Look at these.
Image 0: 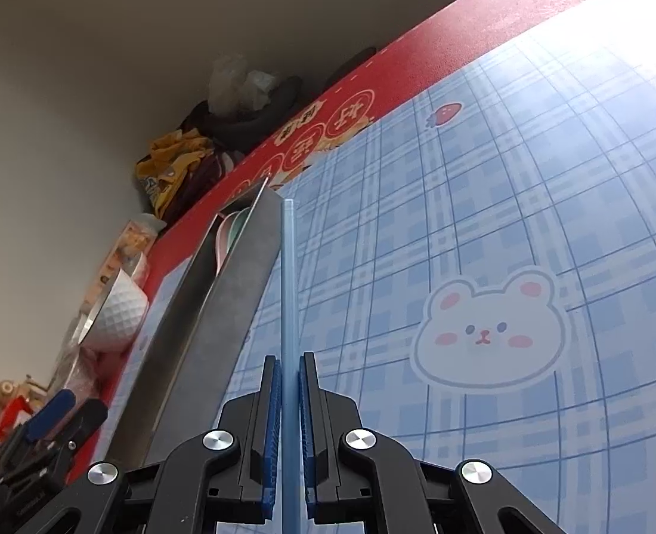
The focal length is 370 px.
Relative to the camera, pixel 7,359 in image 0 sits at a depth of 59.0 cm.
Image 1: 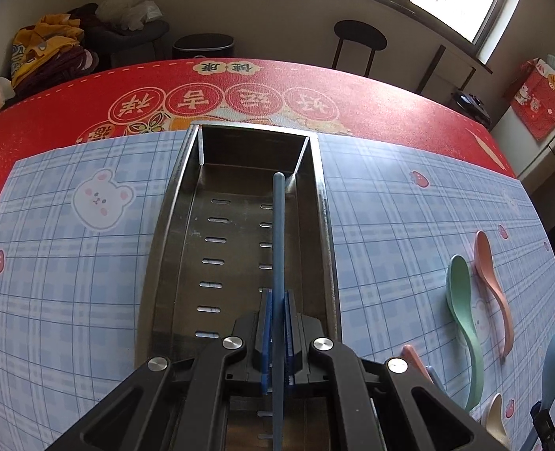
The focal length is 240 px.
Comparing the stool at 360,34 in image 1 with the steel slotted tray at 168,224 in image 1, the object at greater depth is the stool.
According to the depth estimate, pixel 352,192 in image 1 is 20.9 cm from the camera.
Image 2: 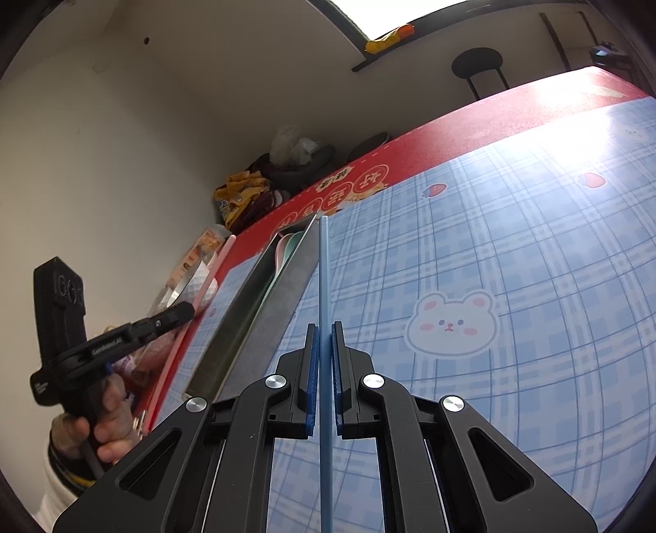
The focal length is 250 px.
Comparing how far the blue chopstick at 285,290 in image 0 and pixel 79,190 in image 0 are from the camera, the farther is pixel 79,190 in image 0.
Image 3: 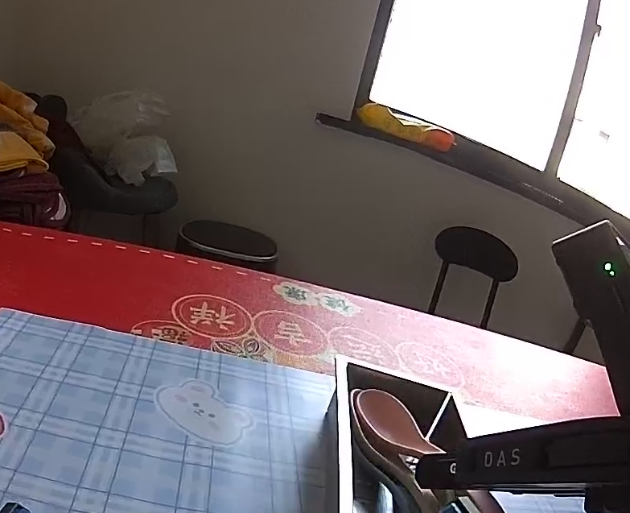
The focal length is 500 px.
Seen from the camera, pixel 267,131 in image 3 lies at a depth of 120.9 cm.
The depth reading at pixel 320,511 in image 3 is 24.3 cm.
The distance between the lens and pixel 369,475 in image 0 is 7.0 cm.
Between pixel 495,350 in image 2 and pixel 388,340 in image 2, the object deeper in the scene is pixel 388,340 in image 2.
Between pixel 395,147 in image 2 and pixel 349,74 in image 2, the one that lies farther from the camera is pixel 349,74 in image 2.
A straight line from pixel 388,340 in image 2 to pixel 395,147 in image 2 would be 38.7 cm long.
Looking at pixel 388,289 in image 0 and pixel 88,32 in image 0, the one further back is pixel 88,32 in image 0.
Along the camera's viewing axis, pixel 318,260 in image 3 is 131.3 cm out.
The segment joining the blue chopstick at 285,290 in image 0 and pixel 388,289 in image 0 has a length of 6.1 cm.
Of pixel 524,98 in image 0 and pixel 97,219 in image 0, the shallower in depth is pixel 524,98 in image 0.
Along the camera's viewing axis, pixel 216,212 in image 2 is 107.5 cm out.
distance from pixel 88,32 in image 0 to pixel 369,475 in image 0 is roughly 162.3 cm
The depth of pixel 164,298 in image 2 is 64.6 cm.
